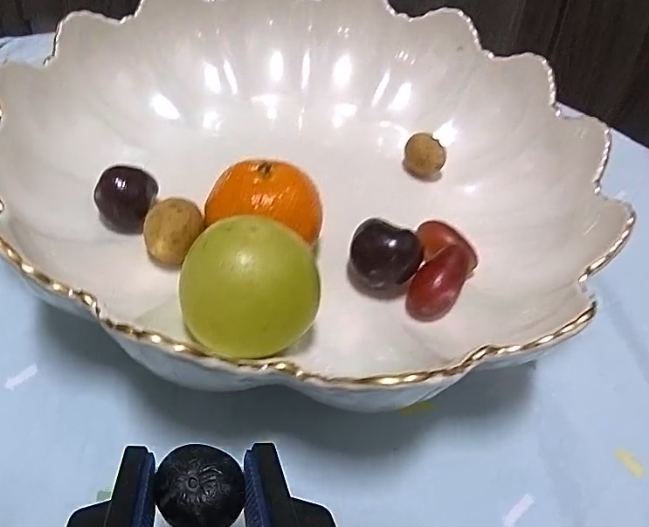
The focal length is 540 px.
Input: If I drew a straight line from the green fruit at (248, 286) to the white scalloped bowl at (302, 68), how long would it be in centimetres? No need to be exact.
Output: about 20 cm
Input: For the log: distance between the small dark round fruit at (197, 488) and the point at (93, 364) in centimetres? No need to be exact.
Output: about 10 cm
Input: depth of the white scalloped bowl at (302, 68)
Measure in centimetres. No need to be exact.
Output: about 32 cm
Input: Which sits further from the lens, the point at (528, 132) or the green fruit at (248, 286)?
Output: the point at (528, 132)
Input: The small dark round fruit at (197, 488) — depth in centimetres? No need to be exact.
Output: about 11 cm
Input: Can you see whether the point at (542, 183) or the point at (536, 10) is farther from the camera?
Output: the point at (536, 10)
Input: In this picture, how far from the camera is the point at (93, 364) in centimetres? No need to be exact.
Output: about 19 cm
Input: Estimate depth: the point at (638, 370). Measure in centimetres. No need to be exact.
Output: about 22 cm
